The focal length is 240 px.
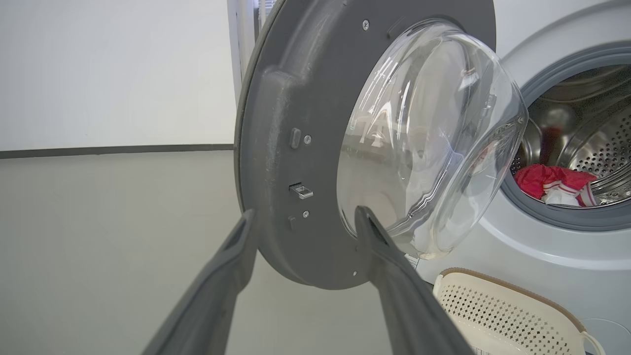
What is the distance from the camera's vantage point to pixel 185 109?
1.368 meters

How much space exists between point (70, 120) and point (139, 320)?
1.361 meters

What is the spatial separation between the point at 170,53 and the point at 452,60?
56.74 inches

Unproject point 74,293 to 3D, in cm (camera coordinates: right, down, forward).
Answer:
(-58.6, 29.9, 55.4)

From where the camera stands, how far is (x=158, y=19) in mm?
1162

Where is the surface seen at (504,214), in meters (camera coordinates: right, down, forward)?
(0.407, 0.092, 0.504)

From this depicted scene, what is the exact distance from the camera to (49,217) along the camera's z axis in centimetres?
81.7

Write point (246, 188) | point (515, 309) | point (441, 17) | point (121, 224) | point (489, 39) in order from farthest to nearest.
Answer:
1. point (121, 224)
2. point (515, 309)
3. point (489, 39)
4. point (441, 17)
5. point (246, 188)

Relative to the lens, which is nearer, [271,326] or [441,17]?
[441,17]

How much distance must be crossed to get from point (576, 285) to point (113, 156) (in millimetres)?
1885

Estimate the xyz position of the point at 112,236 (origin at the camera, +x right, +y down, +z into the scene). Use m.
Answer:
(-0.649, 0.212, 0.753)

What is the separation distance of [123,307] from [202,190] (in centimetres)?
55.3

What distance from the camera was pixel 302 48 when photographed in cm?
16.4

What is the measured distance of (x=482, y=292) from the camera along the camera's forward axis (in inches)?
21.46

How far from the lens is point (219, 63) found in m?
1.292

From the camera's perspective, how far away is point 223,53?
1274 millimetres

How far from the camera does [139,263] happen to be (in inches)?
26.43

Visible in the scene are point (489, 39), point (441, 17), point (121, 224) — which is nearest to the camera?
point (441, 17)

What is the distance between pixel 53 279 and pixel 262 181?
80.7cm

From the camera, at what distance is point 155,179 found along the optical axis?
1114mm

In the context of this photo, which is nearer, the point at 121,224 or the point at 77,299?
the point at 77,299

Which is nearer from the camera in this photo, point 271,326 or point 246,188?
point 246,188

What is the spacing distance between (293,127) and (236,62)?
4.414 feet
